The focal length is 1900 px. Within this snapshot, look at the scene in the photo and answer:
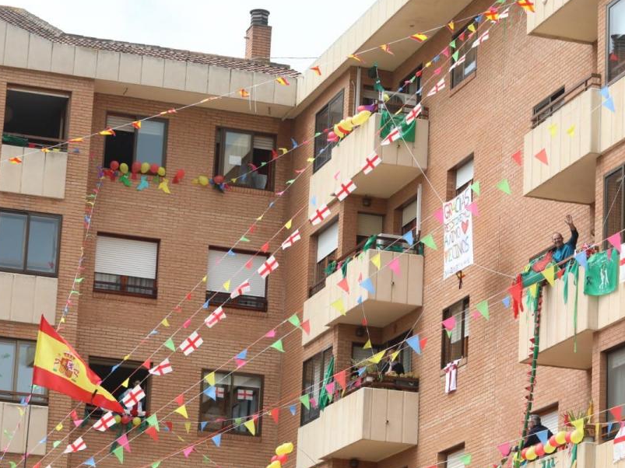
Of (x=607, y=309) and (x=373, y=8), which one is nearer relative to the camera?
(x=607, y=309)

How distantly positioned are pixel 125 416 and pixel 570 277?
51.0 ft

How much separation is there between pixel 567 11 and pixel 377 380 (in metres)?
9.44

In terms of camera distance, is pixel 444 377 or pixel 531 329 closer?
pixel 531 329

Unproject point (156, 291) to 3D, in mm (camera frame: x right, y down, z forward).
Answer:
(-3539, 1294, 43164)

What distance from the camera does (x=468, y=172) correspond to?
36.7 metres

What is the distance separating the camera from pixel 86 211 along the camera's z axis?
42.7 m

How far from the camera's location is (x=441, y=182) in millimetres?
37541

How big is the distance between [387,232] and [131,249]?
21.2 feet

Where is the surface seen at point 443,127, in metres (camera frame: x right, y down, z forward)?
(2.61, -2.13, 37.91)

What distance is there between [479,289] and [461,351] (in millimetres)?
1391

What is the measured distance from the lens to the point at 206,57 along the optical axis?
47.4 m

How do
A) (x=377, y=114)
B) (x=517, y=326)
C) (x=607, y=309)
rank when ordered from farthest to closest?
(x=377, y=114) → (x=517, y=326) → (x=607, y=309)

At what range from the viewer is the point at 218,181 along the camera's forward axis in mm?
44157

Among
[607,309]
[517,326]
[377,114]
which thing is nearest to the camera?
[607,309]

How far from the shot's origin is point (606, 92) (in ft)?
93.8

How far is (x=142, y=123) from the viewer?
44134 millimetres

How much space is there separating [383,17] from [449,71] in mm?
1907

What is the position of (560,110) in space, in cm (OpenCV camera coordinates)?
(391, -195, 3000)

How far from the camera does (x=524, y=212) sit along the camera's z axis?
110ft

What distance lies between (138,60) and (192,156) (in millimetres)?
2645

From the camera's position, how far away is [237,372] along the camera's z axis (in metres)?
43.1

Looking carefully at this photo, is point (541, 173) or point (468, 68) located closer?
point (541, 173)
